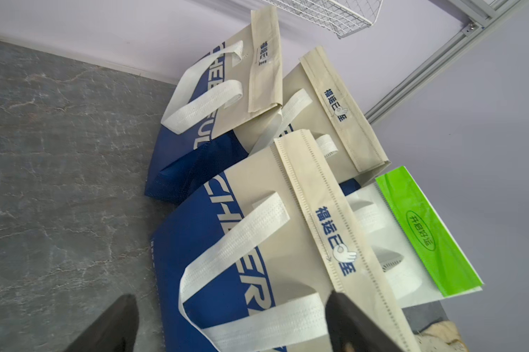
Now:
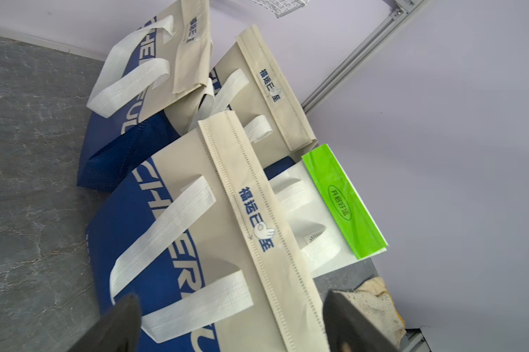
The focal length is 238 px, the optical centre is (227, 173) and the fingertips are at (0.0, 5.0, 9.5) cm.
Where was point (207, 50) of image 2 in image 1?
[280, 72]
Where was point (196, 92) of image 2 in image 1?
[270, 112]
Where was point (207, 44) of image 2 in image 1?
[280, 66]
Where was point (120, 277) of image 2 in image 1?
[188, 285]
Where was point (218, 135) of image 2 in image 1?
[294, 153]
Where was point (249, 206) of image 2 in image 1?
[327, 226]
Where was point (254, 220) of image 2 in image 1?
[333, 241]
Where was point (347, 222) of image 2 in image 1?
[430, 252]
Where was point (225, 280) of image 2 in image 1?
[301, 301]
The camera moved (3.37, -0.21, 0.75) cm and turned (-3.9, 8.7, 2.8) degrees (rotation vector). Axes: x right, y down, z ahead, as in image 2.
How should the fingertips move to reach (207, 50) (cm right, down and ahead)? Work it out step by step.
Match in image 1: (280, 72)
Lens distortion: small
Without the rotation = (280, 72) rotated by (3.9, -8.7, -2.8) degrees = (239, 53)
Shift in x = 239 − 207 = 32 px
Pixels from centre = 239 − 227 = 12 px
Depth = (focal length × move right − pixels from centre × move ahead) ÷ shift = (238 × 3.37 − 12 × 0.75) ÷ 32 = (802.06 − 9) ÷ 32 = 793.06 ÷ 32 = 24.8 cm
Right of the camera ≈ -2.0 cm
Down from the camera ≈ -12.0 cm
Offset = (right, down, depth) − fingertips = (-2.0, -12.0, 24.8) − (0.0, 5.0, 9.5) = (-2.0, -17.0, 15.3) cm
Between the fingers? no
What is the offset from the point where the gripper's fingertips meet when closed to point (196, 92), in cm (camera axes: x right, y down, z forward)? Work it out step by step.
Match in image 1: (270, 112)
Lens distortion: small
Without the rotation = (270, 112) rotated by (3.9, -8.7, -2.8) degrees = (230, 94)
Shift in x = 230 − 196 = 34 px
Pixels from centre = 230 − 227 = 3 px
Depth = (focal length × move right − pixels from centre × move ahead) ÷ shift = (238 × 3.37 − 3 × 0.75) ÷ 34 = (802.06 − 2.25) ÷ 34 = 799.81 ÷ 34 = 23.5 cm
Right of the camera ≈ -3.0 cm
Down from the camera ≈ -7.4 cm
Offset = (right, down, depth) − fingertips = (-3.0, -7.4, 23.5) − (0.0, 5.0, 9.5) = (-3.0, -12.4, 14.0) cm
Between the fingers? no
